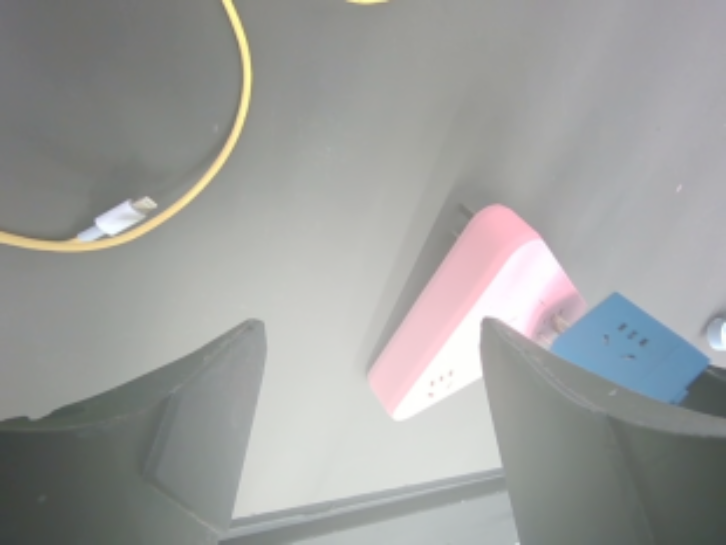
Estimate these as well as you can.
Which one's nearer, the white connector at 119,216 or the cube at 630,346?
the white connector
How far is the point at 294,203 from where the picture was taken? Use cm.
19.2 cm
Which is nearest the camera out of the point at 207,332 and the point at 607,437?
the point at 607,437
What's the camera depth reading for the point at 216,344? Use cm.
11.9 cm
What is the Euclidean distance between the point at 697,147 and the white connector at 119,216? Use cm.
36.9 cm
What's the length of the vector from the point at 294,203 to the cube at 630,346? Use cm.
18.9 cm
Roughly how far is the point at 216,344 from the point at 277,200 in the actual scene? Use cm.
8.5 cm
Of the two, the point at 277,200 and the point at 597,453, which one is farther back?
the point at 277,200
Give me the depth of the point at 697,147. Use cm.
31.5 cm
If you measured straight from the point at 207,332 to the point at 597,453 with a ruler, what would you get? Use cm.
17.4 cm
